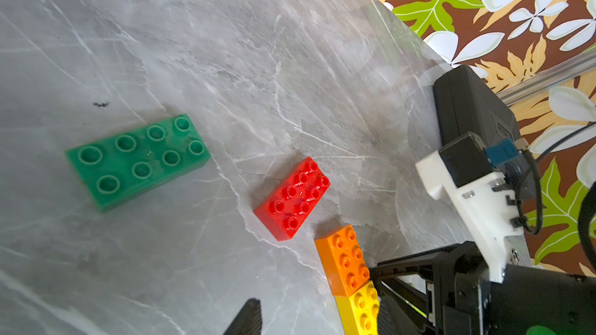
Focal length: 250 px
The orange brick @ column 339, row 250 lies, in relation to the lime green lego brick @ column 127, row 163, on the right side of it in the image.
The gripper backs away from the yellow brick @ column 359, row 306 by moving to the left.
Pushing the lime green lego brick @ column 127, row 163 to the yellow brick @ column 359, row 306 moves it, in depth from the camera, farther
The way the orange brick @ column 339, row 250 must go, vertically in the frame, to land at the lime green lego brick @ column 127, row 163 is up.
the orange brick @ column 339, row 250 is the destination; in depth from the camera, the lime green lego brick @ column 127, row 163 goes farther
